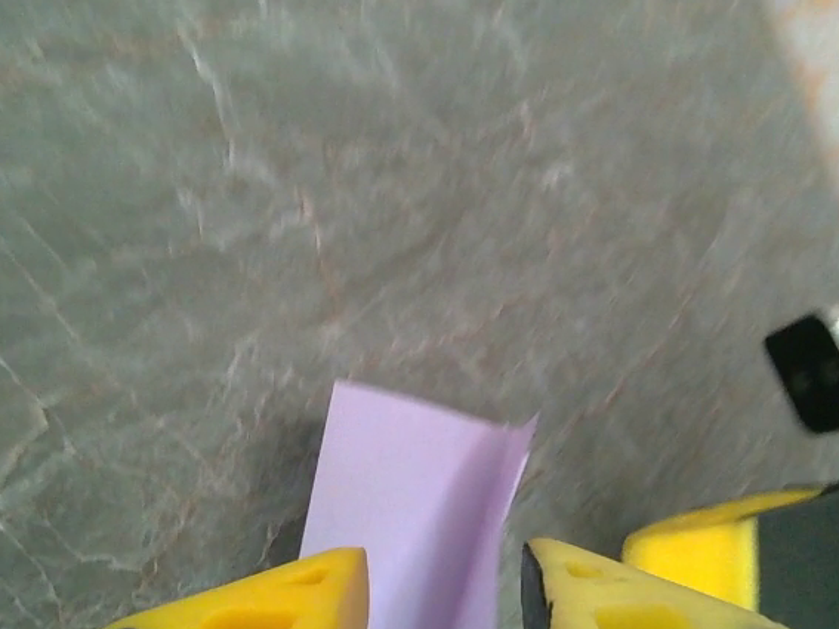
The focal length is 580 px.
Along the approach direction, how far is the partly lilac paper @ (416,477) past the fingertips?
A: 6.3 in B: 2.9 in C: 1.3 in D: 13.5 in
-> B: 2.9 in
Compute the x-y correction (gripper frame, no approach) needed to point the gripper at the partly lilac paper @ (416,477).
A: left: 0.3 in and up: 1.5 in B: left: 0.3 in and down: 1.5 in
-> B: left: 0.3 in and down: 1.5 in
